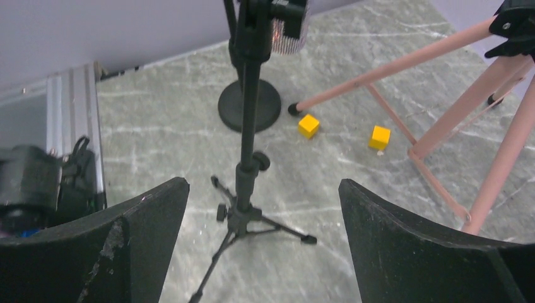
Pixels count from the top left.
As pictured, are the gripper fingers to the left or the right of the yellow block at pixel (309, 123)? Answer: Left
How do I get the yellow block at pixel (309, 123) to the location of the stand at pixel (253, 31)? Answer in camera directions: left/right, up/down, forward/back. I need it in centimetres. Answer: Left 6.9 cm; up 2.0 cm; back 29.5 cm
